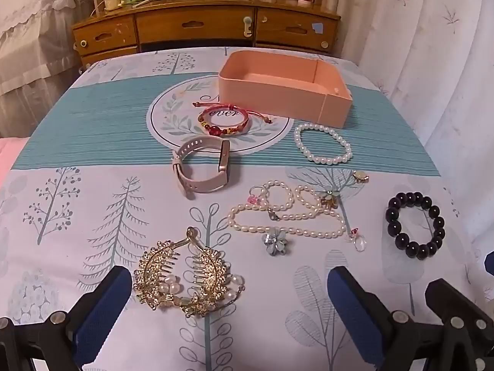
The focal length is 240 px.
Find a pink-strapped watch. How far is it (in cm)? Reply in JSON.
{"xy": [216, 182], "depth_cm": 21.7}
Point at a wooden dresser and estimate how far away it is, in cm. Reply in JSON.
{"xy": [218, 18], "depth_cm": 73.5}
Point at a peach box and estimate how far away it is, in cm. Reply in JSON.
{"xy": [286, 96], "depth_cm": 27.1}
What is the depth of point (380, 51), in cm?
48.5
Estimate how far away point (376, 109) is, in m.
0.34
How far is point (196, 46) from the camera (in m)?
0.84
